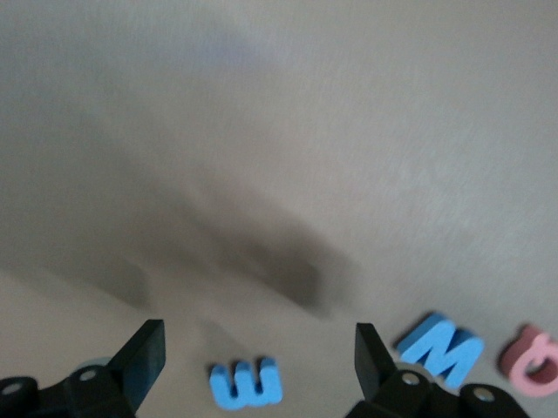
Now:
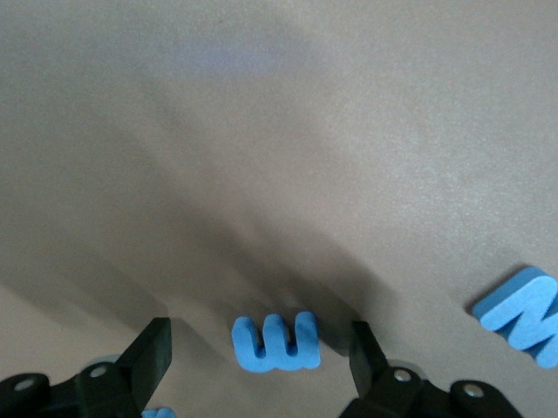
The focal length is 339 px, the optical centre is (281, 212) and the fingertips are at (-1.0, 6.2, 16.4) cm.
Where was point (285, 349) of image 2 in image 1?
[253, 388]
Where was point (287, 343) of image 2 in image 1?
[255, 384]
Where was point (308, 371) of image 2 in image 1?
[272, 406]
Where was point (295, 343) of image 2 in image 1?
[261, 383]
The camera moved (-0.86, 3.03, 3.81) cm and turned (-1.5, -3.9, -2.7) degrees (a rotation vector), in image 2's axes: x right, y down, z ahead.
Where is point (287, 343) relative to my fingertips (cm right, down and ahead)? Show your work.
In image 1: (255, 384)
Lens distortion: small
Without the rotation = (255, 384) rotated by (1.5, 3.9, 2.7) degrees = (271, 372)
Parallax in y = 372 - 343 = 29 px
Pixels from centre = 372 - 212 = 160 px
Depth = (focal length * move down - pixels from centre * move ahead) / parallax = (339 * 3.03 - 160 * 3.81) / 29 = (1027.17 - 609.6) / 29 = 417.57 / 29 = 14.4 cm
Right of the camera = (x - centre x) * depth / focal length = (287 - 281) * 14.4 / 339 = 0.3 cm
Down from the camera = (y - centre y) * depth / focal length = (343 - 212) * 14.4 / 339 = 5.6 cm
Offset = (right, down, depth) - fingertips = (0.3, 5.6, 14.4) - (-1.0, 6.2, 16.4) = (1.3, -0.6, -2.0) cm
Would the fingertips close on that exact spot? yes
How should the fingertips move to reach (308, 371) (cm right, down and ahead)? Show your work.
In image 1: (272, 406)
Lens distortion: small
Without the rotation = (272, 406) rotated by (1.5, 3.9, 2.7) degrees = (286, 394)
Parallax in y = 394 - 371 = 23 px
Pixels from centre = 394 - 212 = 182 px
Depth = (focal length * move down - pixels from centre * move ahead) / parallax = (339 * 3.03 - 182 * 3.81) / 23 = (1027.17 - 693.42) / 23 = 333.75 / 23 = 14.5 cm
Right of the camera = (x - centre x) * depth / focal length = (308 - 281) * 14.5 / 339 = 1.2 cm
Down from the camera = (y - centre y) * depth / focal length = (371 - 212) * 14.5 / 339 = 6.8 cm
Offset = (right, down, depth) - fingertips = (1.2, 6.8, 14.5) - (-1.0, 6.2, 16.4) = (2.2, 0.6, -1.9) cm
Would the fingertips close on that exact spot? maybe
